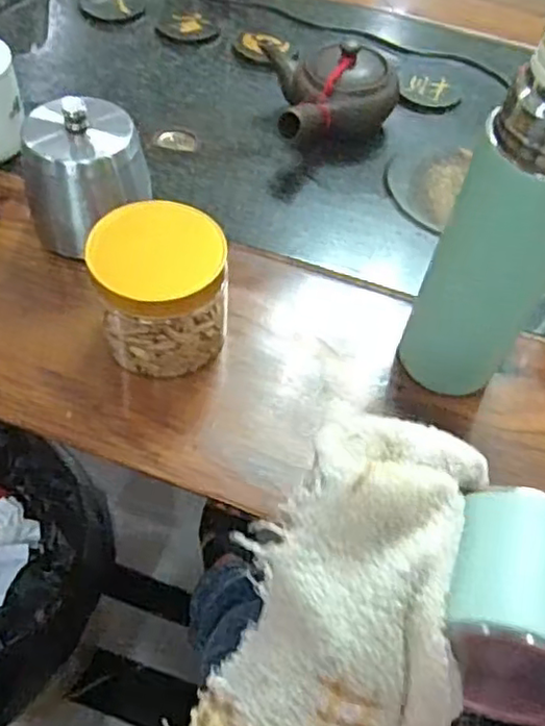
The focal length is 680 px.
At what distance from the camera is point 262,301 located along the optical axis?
0.495 metres

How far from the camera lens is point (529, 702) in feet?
0.757

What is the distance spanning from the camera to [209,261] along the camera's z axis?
1.330 ft

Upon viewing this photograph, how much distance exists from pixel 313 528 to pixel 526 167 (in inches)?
8.21

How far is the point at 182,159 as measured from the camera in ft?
1.898

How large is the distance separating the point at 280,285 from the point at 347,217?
0.096m

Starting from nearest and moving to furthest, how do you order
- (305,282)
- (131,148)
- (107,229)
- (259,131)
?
1. (107,229)
2. (131,148)
3. (305,282)
4. (259,131)

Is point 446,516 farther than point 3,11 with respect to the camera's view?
No

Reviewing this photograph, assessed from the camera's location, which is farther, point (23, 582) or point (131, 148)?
point (23, 582)

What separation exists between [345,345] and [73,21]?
0.465 m

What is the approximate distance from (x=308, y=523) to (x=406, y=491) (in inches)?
1.36

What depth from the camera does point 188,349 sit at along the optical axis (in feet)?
1.420

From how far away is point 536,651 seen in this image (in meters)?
0.220

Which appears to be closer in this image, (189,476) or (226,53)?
(189,476)

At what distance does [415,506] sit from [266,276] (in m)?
0.313

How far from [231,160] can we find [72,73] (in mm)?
184

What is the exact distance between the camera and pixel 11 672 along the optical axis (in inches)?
26.29

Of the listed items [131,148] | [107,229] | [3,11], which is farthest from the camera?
[3,11]

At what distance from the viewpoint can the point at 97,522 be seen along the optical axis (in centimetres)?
77.7

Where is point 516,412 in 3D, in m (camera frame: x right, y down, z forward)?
(0.164, 0.034, 0.452)

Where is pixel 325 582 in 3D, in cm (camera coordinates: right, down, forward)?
(1.8, 7.3, 22.2)

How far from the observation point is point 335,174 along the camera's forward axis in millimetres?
585

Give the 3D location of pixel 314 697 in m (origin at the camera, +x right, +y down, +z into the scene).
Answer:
(0.013, 0.108, 0.216)
